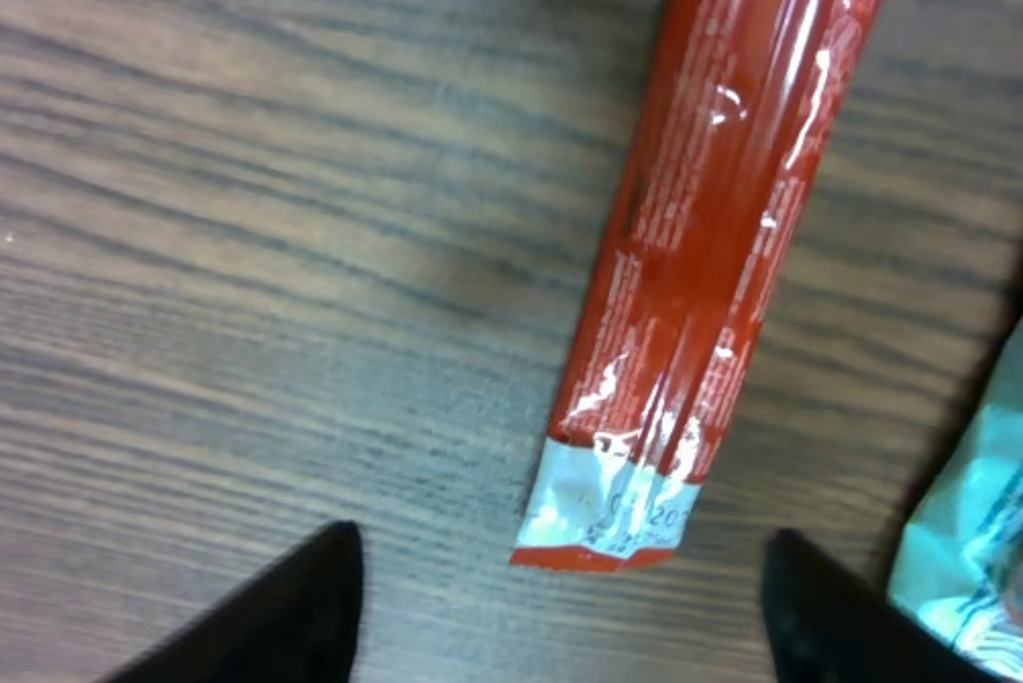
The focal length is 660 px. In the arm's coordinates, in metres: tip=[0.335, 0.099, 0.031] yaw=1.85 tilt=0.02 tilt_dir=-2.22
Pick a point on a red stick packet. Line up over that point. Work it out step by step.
Red stick packet: at (767, 11)
Spot straight below the gripper: (570, 449)
Offset right in the picture ~ 0.026 m
Offset up in the picture ~ 0.073 m
Picture right, in the arm's axes = (cos(yaw), sin(yaw)) = (cos(1.85), sin(1.85)) = (-0.276, 0.961)
Picture up, in the arm's axes = (-sin(yaw), cos(yaw)) = (-0.961, -0.276)
Move = offset right * picture right + offset up * picture up = 0.026 * (-0.276, 0.961) + 0.073 * (-0.961, -0.276) = (-0.077, 0.005) m
New position = tip + move = (0.335, 0.099) + (-0.077, 0.005) = (0.258, 0.104) m
Distance to move = sqrt((-0.077)**2 + 0.005**2) = 0.077 m
Lined up before moving (within 0.02 m)? 0.077 >= 0.02, so no
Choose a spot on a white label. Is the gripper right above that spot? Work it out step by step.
White label: at (608, 506)
Spot straight below the gripper: (570, 449)
Offset right in the picture ~ 0.007 m
Offset up in the picture ~ -0.012 m
Picture right, in the arm's axes = (cos(yaw), sin(yaw)) = (cos(1.85), sin(1.85)) = (-0.276, 0.961)
Picture up, in the arm's axes = (-sin(yaw), cos(yaw)) = (-0.961, -0.276)
Move = offset right * picture right + offset up * picture up = 0.007 * (-0.276, 0.961) + (-0.012) * (-0.961, -0.276) = (0.010, 0.010) m
New position = tip + move = (0.335, 0.099) + (0.010, 0.010) = (0.345, 0.109) m
Distance to move = sqrt(0.010**2 + 0.010**2) = 0.014 m
Lined up (within 0.02 m)? 0.014 < 0.02, so yes
